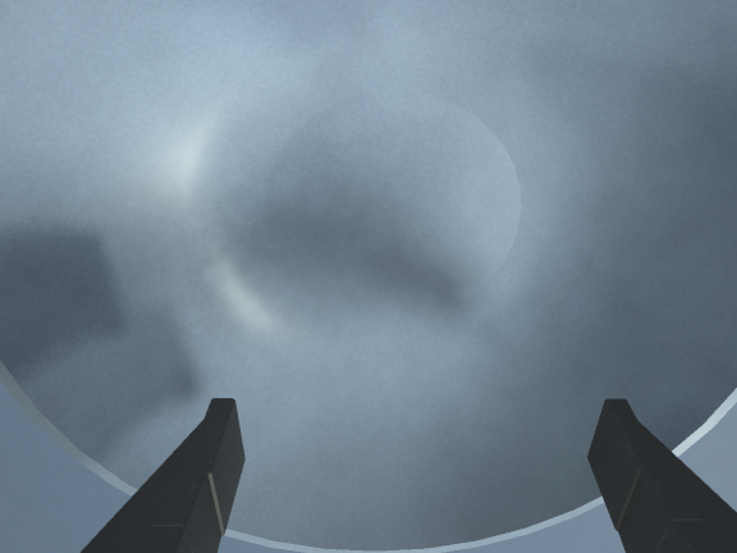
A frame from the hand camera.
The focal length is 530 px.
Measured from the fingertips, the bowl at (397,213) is 5 centimeters away.
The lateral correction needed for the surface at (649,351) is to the right.
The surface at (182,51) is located 10 centimeters from the end effector's fingertips.
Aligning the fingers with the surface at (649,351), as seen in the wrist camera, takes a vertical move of 1 centimeter up.
